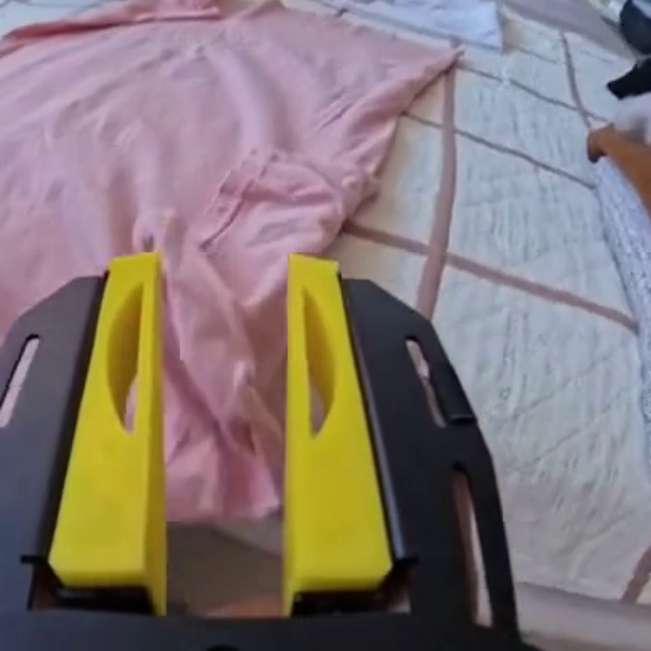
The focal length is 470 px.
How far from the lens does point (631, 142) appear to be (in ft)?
1.237

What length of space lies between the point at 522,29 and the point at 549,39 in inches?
2.25

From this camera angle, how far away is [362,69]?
19.66 inches

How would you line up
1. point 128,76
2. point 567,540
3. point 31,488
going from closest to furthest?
point 31,488
point 567,540
point 128,76

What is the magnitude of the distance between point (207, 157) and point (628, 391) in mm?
353

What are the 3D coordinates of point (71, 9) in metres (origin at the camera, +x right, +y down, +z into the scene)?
(-0.393, -0.527, 0.590)

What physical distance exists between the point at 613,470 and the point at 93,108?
512 mm

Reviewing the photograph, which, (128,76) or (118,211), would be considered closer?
(118,211)

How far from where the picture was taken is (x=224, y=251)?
298 mm

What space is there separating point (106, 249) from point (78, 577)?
273mm

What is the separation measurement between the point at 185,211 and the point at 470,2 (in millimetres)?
811

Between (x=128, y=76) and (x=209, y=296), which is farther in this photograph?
(x=128, y=76)

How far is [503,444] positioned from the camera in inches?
10.29

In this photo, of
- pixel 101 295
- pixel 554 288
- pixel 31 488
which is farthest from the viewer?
pixel 554 288

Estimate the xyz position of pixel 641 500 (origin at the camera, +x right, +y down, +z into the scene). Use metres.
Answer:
(0.202, 0.106, 0.252)

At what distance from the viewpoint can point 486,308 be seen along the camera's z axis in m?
0.306

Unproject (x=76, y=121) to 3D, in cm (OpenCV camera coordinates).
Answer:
(-22.4, -19.1, 36.9)

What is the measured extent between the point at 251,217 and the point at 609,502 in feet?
0.979

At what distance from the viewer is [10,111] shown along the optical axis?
14.53 inches

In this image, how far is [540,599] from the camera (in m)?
0.308

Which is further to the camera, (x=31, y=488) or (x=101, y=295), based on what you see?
(x=101, y=295)

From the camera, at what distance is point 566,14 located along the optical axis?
1.044 m

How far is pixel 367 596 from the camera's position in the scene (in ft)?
0.206
